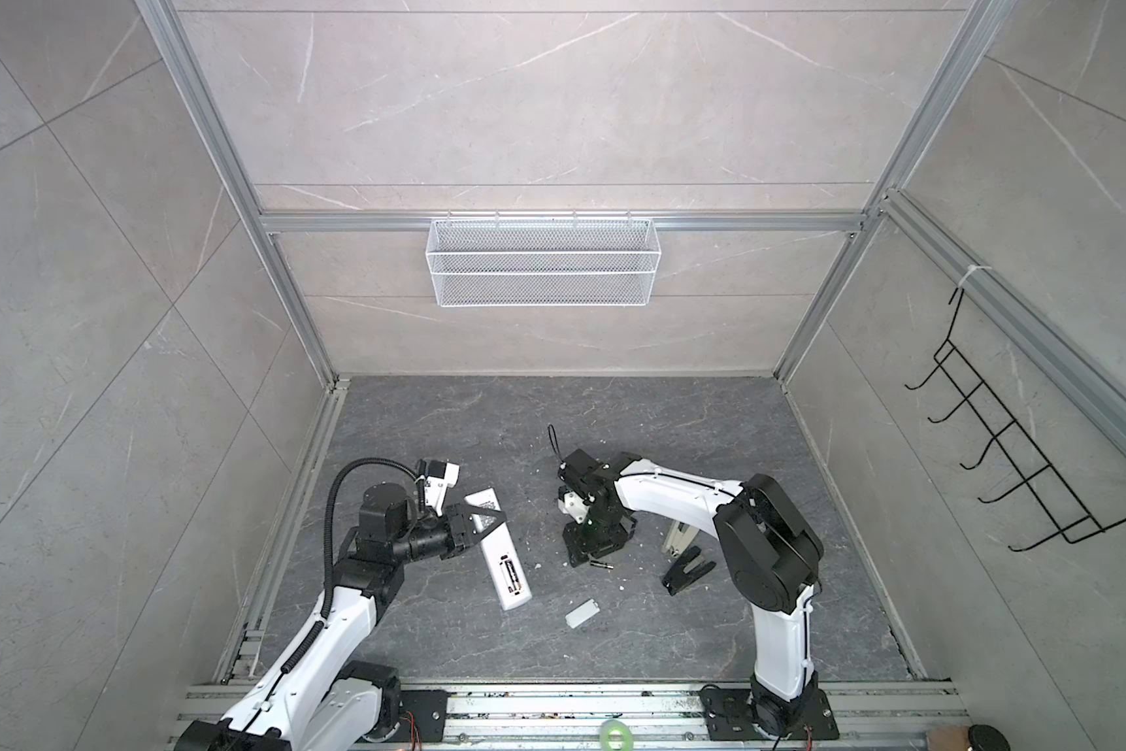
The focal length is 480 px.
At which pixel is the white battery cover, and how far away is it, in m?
(579, 614), 0.849 m
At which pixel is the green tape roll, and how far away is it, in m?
(615, 725), 0.745 m
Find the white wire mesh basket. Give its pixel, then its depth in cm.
(463, 270), 95.2 cm
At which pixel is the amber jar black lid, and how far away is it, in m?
(962, 747), 0.667 m
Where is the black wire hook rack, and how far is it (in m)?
(1038, 479), 0.642 m
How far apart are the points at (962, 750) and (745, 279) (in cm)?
87.1
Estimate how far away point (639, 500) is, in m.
0.666
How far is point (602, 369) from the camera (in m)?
1.254
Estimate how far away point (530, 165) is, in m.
0.862
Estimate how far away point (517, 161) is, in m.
0.857
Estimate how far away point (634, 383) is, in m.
1.212
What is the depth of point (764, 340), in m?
1.188
